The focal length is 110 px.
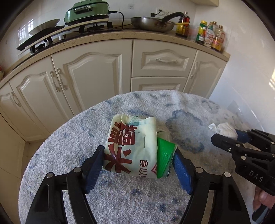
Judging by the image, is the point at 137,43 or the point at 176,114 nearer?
the point at 176,114

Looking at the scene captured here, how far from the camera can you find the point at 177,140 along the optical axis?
12.4cm

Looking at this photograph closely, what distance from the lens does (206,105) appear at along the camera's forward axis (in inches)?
6.81

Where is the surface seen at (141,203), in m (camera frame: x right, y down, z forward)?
(0.003, 0.078, 0.078)

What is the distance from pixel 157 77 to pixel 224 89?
62.4cm

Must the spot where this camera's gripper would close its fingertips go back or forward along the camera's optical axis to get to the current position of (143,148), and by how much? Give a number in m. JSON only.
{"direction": "back", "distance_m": 0.030}

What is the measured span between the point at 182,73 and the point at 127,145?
607mm

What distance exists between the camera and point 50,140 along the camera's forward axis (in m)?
0.105

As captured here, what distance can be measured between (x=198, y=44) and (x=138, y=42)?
0.345 m

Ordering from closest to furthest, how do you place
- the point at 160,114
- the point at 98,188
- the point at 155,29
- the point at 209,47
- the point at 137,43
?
the point at 98,188
the point at 160,114
the point at 137,43
the point at 155,29
the point at 209,47

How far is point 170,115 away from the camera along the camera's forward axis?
0.149 meters

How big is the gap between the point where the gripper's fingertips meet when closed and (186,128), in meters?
0.071

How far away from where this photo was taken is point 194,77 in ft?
1.955

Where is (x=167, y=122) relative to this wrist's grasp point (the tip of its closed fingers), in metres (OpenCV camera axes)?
(0.041, -0.032, 0.010)

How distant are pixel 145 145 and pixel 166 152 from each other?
2.1 cm

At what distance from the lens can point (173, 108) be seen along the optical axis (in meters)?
0.158

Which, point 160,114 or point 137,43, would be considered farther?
point 137,43

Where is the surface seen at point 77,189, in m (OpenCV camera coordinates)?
(-0.039, 0.045, 0.049)

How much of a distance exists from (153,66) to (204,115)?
418mm

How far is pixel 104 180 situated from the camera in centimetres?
8.9

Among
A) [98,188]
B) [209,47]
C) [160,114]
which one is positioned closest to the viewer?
[98,188]

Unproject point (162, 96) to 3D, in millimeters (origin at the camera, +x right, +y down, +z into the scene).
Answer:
(42, -41, 176)

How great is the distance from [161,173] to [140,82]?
1.697ft

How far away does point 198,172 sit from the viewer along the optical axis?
0.218ft

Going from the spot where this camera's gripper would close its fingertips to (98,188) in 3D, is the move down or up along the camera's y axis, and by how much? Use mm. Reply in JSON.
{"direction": "down", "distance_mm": 32}

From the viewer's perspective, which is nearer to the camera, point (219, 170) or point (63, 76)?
point (219, 170)

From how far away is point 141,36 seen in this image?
34.2 cm
